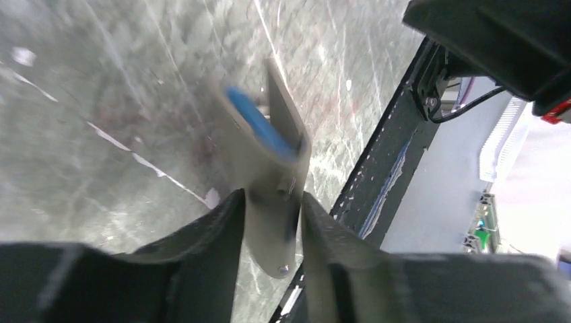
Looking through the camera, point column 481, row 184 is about 69.2 centimetres away.
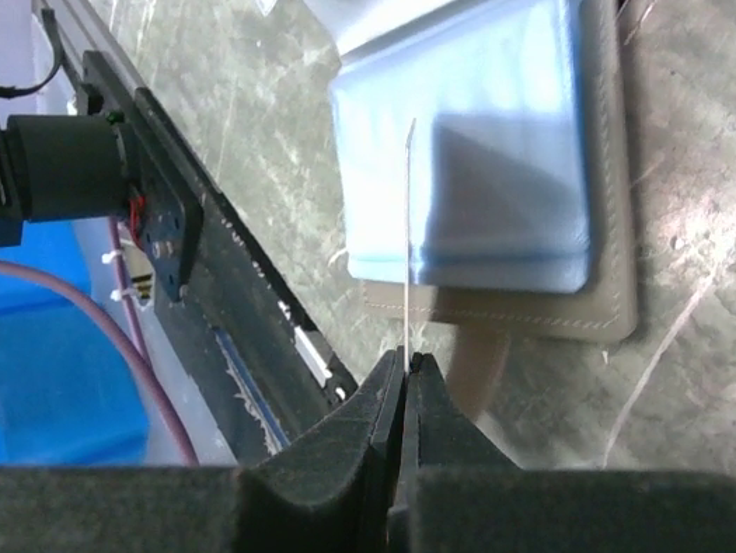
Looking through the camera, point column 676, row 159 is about 12.0 centimetres away.
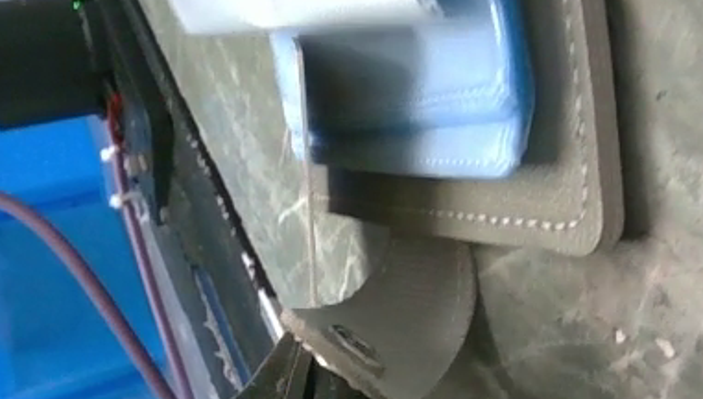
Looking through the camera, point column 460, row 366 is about 14.6 centimetres away.
